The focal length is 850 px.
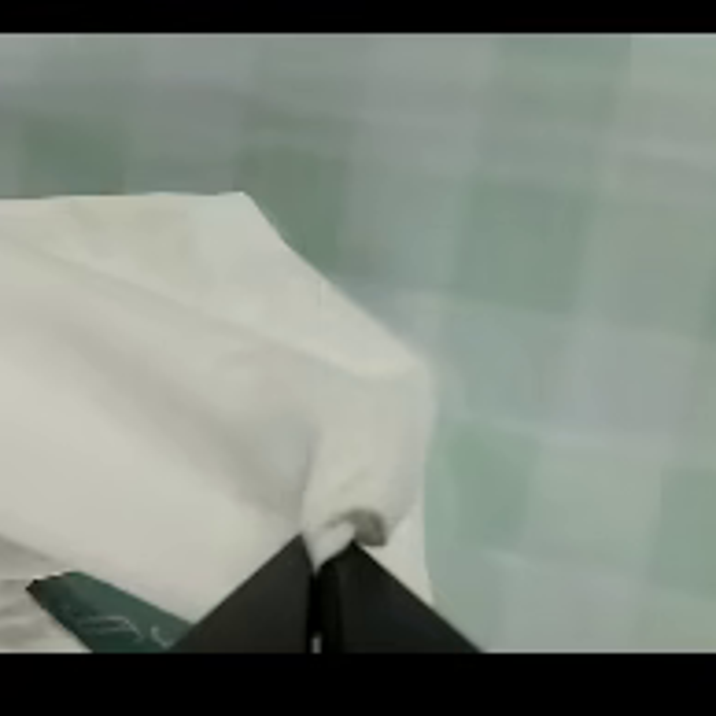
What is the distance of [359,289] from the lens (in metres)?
0.294

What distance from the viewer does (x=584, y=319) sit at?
28.3cm

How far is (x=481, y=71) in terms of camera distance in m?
0.287

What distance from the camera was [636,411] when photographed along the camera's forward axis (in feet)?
0.921

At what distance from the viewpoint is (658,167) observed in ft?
0.914

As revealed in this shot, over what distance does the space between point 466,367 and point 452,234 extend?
4.5 centimetres

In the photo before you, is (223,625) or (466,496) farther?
(466,496)

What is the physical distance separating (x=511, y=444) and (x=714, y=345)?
71mm

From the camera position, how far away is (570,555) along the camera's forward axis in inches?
11.22

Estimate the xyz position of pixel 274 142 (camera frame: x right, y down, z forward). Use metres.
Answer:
(-0.029, -0.076, 0.298)

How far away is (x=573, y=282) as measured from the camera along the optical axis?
283 mm

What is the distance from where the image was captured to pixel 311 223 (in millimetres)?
297

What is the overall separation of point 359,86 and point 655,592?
0.196 meters

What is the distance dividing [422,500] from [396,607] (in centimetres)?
14.6

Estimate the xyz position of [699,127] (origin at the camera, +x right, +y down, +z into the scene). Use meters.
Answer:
(0.107, -0.072, 0.277)

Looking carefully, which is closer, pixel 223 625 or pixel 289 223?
pixel 223 625

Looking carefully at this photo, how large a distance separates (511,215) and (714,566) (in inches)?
5.18

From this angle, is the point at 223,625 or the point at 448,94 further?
the point at 448,94

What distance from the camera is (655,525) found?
0.281 m

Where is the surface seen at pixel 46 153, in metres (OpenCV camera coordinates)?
(-0.116, -0.076, 0.311)

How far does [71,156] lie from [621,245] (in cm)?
19.7
